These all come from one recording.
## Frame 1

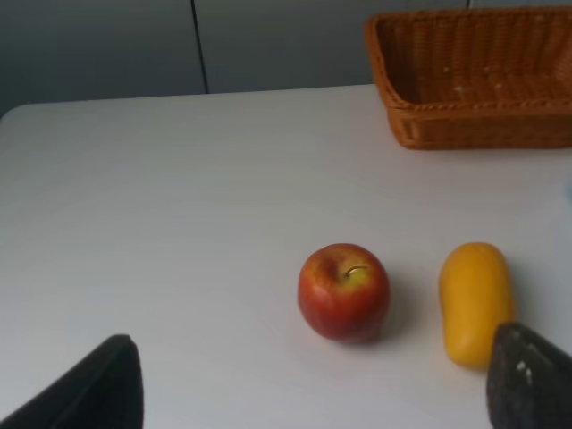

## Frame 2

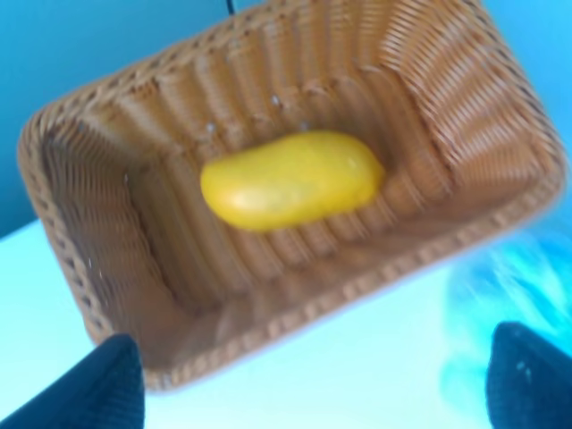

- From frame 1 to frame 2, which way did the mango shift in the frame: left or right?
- left
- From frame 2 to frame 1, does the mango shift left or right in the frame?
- right
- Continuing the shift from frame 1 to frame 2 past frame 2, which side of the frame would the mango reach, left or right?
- left
